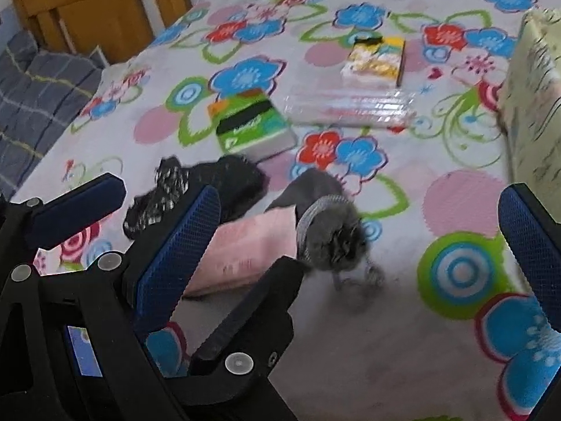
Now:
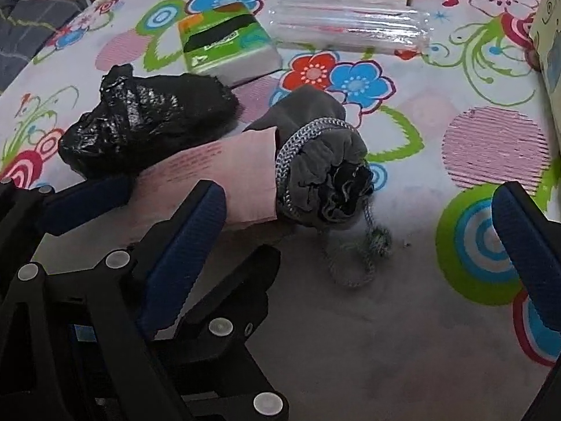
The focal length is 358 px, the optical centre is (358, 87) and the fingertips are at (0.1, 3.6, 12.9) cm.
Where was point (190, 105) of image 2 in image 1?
[228, 185]
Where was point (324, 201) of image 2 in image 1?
[332, 254]
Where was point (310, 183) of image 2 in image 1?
[321, 243]
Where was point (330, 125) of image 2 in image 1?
[333, 202]
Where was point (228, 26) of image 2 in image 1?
[251, 111]
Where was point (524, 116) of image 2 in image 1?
[490, 175]
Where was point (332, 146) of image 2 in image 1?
[334, 217]
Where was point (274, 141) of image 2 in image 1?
[294, 215]
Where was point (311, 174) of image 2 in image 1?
[321, 236]
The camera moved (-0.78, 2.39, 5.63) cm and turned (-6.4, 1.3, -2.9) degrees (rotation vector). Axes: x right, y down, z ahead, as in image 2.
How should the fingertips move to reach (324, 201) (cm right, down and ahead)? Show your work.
Match in image 1: (332, 254)
Lens distortion: too large to triangulate
Depth ≈ 12.2 cm
Right of the camera = (x - centre x) · depth / focal length = (324 - 358) · 12.2 / 358 = -1.2 cm
Down from the camera = (y - centre y) · depth / focal length = (201 - 87) · 12.2 / 358 = 3.9 cm
Offset = (right, down, depth) - fingertips = (-1.2, 3.9, 12.2) - (0.1, 3.6, 12.9) = (-1.3, 0.3, -0.7) cm
Would closing now pinch that exact spot? yes
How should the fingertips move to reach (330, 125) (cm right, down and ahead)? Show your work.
Match in image 1: (333, 202)
Lens distortion: too large to triangulate
Depth ≈ 13.0 cm
Right of the camera = (x - centre x) · depth / focal length = (330 - 358) · 13.0 / 358 = -1.0 cm
Down from the camera = (y - centre y) · depth / focal length = (125 - 87) · 13.0 / 358 = 1.4 cm
Offset = (right, down, depth) - fingertips = (-1.0, 1.4, 13.0) - (0.1, 3.6, 12.9) = (-1.1, -2.2, 0.1) cm
Would closing now pinch that exact spot? no
